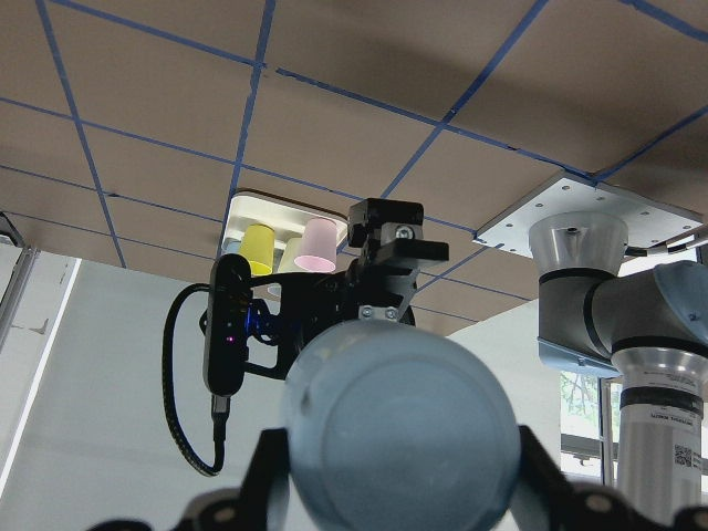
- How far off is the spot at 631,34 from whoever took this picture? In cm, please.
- 49.6 cm
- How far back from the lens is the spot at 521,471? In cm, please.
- 13.5 cm
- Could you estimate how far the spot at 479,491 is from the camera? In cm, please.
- 13.1 cm
